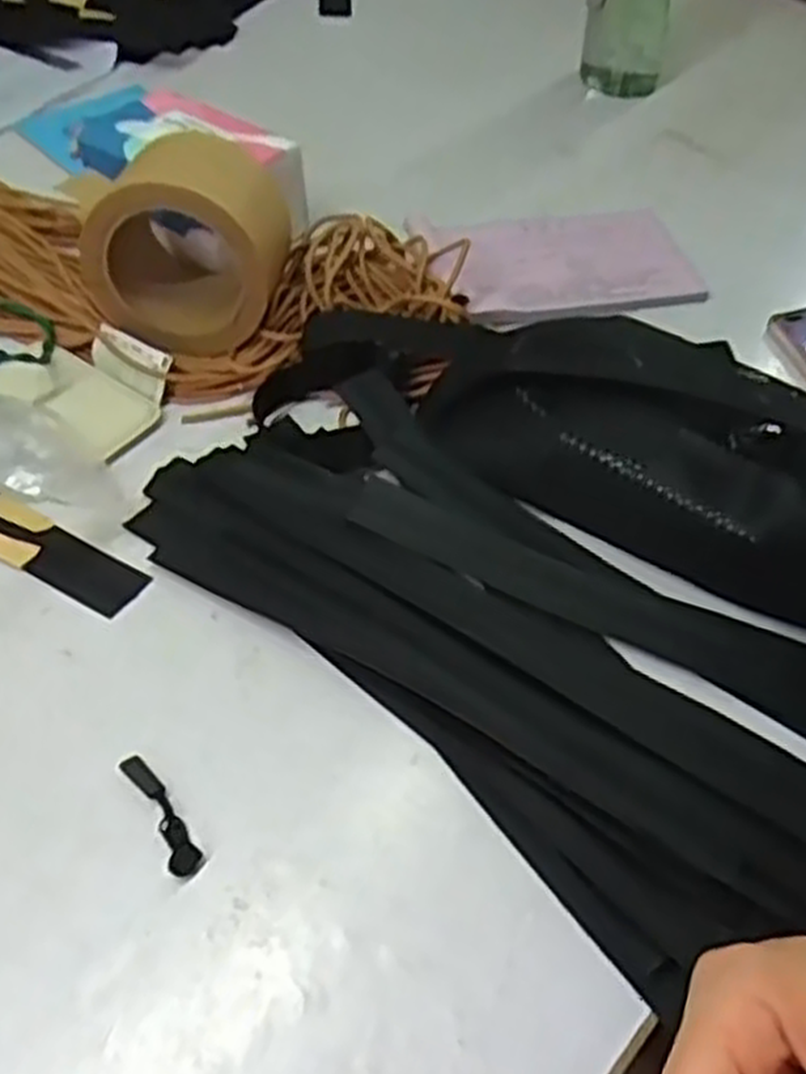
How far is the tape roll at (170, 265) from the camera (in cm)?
57.0
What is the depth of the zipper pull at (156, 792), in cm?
40.9
